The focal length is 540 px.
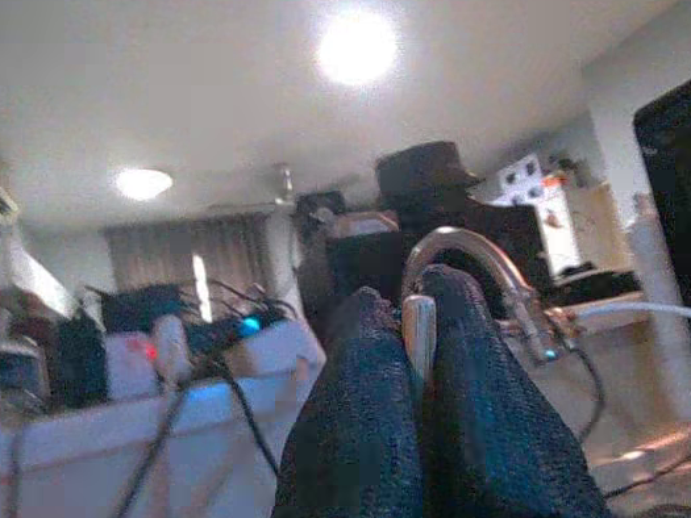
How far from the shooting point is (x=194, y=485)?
1.492ft

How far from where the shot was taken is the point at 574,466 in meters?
0.06

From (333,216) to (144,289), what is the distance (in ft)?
1.16

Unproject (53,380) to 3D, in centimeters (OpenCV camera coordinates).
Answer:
(-27.4, 11.5, 49.9)

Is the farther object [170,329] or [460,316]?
[170,329]

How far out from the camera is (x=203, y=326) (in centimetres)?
52.9

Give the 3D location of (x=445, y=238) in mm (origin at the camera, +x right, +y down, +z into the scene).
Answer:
(81, -16, 428)

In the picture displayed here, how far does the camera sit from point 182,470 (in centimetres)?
45.4

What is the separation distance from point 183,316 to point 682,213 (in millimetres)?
518

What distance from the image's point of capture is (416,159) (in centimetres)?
78.7

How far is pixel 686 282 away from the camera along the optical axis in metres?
0.54

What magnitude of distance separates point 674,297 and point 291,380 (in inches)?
16.47

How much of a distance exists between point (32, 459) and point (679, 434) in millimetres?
720

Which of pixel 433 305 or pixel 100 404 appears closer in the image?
pixel 433 305

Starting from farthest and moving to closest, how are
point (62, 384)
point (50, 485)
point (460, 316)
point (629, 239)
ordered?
point (629, 239)
point (62, 384)
point (50, 485)
point (460, 316)

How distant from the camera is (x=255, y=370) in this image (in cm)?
47.5

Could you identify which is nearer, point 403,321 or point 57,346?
point 403,321

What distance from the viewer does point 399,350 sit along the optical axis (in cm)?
7.5

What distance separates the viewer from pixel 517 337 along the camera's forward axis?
36.5cm

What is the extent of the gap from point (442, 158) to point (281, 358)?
44.3 cm

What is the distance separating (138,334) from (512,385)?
507 millimetres

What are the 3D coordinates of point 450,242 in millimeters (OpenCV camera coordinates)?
(83, -13, 419)

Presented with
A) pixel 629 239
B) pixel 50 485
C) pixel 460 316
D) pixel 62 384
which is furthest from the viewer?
pixel 629 239
